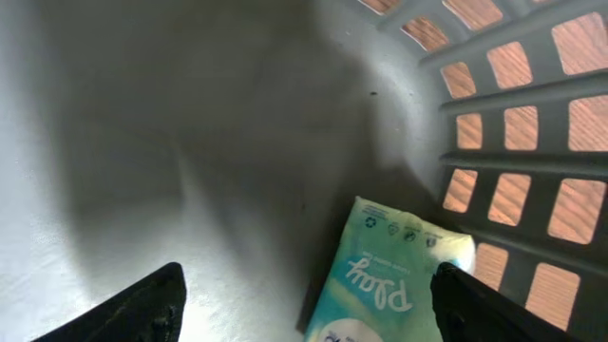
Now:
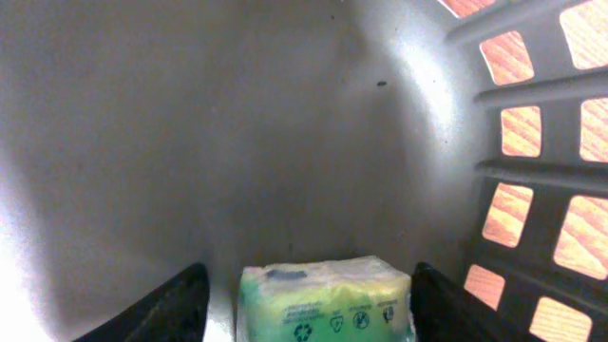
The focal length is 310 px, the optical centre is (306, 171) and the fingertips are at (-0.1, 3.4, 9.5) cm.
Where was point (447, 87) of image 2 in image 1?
[420, 99]
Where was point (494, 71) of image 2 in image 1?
[451, 88]
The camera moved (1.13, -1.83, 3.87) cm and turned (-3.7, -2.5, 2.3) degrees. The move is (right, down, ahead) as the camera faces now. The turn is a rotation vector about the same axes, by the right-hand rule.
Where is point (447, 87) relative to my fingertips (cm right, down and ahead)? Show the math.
Match in image 1: (420, 99)
Lens distortion: small
With the camera's turn undone = (420, 99) rotated by (3.7, 2.5, -2.3) degrees = (434, 71)
Disparity in y = 71 − 87 = -16 px
Pixels from centre = 71 − 171 = -100 px
Depth = (focal length × move down − pixels from centre × move ahead) / disparity = (310 × (-1.83) − (-100) × 3.87) / (-16) = (-567.3 − (-387)) / (-16) = -180.3 / (-16) = 11.3 cm
Right of the camera = (x − centre x) × depth / focal length = (447 − 306) × 11.3 / 310 = 5.1 cm
Down from the camera = (y − centre y) × depth / focal length = (87 − 171) × 11.3 / 310 = -3.1 cm
Offset = (right, down, depth) − fingertips = (5.1, -3.1, 11.3) − (-0.1, 3.4, 9.5) = (5.2, -6.5, 1.8) cm
Would the fingertips close on that exact spot? no
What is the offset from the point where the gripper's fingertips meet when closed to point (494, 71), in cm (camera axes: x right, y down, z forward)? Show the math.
Match in image 1: (451, 88)
Lens distortion: small
With the camera's turn undone = (451, 88) rotated by (3.7, 2.5, -2.3) degrees = (467, 58)
Disparity in x = 467 − 494 = -27 px
Pixels from centre = 467 − 306 = 161 px
Depth = (focal length × move right − pixels from centre × move ahead) / disparity = (310 × 1.13 − 161 × 3.87) / (-27) = (350.3 − 623.07) / (-27) = -272.77 / (-27) = 10.1 cm
Right of the camera = (x − centre x) × depth / focal length = (494 − 306) × 10.1 / 310 = 6.1 cm
Down from the camera = (y − centre y) × depth / focal length = (71 − 171) × 10.1 / 310 = -3.3 cm
Offset = (right, down, depth) − fingertips = (6.1, -3.3, 10.1) − (-0.1, 3.4, 9.5) = (6.2, -6.7, 0.6) cm
Would the fingertips close on that exact spot? no
